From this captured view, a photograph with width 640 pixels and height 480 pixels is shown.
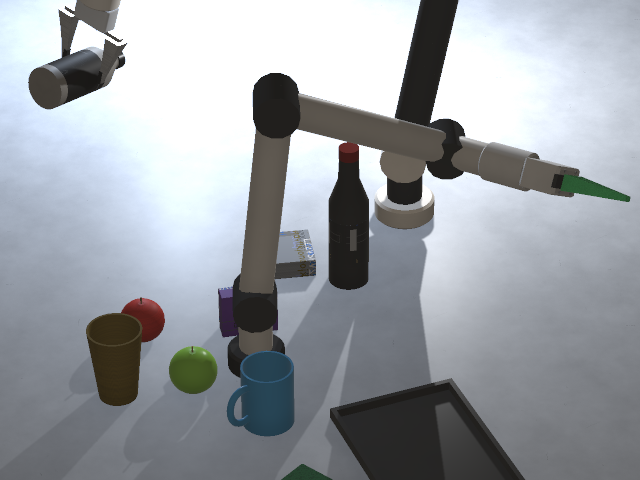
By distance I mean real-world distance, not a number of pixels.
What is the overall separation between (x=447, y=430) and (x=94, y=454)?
1.585ft

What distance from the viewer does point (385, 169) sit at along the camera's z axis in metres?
3.608

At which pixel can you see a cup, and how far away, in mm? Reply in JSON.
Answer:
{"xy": [115, 356], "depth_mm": 3240}

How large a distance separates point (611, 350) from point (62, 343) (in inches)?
31.15

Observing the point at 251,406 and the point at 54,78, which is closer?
the point at 251,406

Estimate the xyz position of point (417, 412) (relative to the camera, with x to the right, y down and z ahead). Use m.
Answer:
(0.135, 0.239, 3.280)

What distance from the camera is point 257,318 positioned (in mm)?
3288

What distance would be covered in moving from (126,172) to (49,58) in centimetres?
40.1

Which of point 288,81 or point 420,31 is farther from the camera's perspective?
point 420,31

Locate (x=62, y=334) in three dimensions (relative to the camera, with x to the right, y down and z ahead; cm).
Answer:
(-37.4, 13.7, 344.0)

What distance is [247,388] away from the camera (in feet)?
10.514

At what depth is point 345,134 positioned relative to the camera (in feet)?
10.538

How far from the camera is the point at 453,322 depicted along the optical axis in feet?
11.348

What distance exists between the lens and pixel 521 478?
10.305 feet

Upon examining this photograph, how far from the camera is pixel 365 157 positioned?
3.833 metres

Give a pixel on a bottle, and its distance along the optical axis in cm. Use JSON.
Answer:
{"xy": [69, 77], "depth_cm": 356.0}

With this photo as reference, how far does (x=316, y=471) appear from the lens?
3138mm

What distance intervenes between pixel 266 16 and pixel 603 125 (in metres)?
0.678

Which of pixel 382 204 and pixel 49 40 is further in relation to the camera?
pixel 49 40
